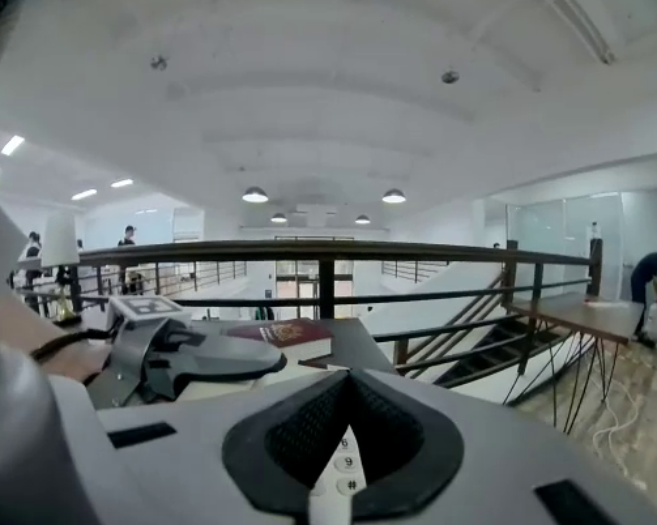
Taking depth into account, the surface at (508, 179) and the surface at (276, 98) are 14 ft apart.
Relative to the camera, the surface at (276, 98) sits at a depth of 9 ft.
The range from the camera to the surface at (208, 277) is 17 ft.
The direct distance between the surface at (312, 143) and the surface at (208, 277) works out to 15 ft.
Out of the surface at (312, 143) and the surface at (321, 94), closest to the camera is the surface at (321, 94).
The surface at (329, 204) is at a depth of 22 ft.
